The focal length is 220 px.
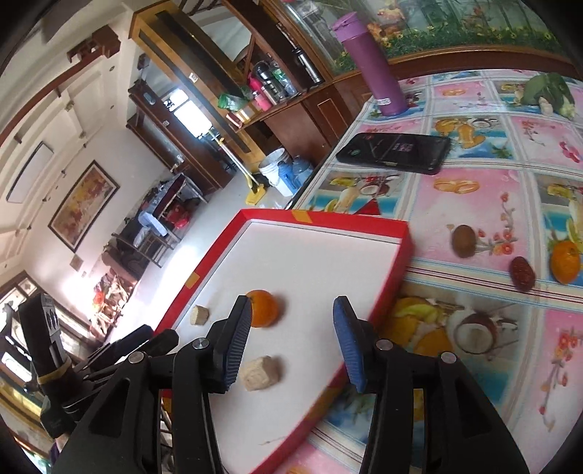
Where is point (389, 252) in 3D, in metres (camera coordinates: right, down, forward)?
(0.083, 0.007, 0.174)

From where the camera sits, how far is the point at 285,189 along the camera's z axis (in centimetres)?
195.5

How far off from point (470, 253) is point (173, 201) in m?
4.39

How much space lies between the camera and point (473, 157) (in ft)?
0.60

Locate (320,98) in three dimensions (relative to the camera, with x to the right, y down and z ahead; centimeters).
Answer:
(19.1, -91.1, 119.1)

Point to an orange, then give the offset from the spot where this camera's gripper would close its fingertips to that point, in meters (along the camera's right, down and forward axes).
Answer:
[265, 307], offset (-0.022, 0.018, 0.056)

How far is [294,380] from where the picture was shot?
0.488 ft

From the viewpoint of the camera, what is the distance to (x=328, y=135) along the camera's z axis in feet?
4.50

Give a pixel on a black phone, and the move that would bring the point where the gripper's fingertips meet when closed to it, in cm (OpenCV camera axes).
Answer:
(395, 152), offset (14.0, -15.7, 12.7)

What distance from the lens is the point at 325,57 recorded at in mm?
1017

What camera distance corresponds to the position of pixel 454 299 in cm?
12.9

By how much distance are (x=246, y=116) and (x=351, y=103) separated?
2.989 feet

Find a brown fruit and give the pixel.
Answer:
[464, 241]

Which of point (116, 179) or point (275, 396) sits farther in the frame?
point (116, 179)

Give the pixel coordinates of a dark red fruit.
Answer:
(522, 274)

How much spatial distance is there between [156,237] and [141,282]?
3.380 feet

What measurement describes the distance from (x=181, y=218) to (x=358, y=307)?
13.470 ft

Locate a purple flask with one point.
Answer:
(377, 69)

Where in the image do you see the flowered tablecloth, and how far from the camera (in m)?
[474, 204], 0.158 m

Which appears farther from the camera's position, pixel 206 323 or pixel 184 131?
pixel 184 131

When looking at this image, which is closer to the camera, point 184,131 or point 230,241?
point 230,241

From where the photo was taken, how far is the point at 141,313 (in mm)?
2576

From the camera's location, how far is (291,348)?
17.0 centimetres
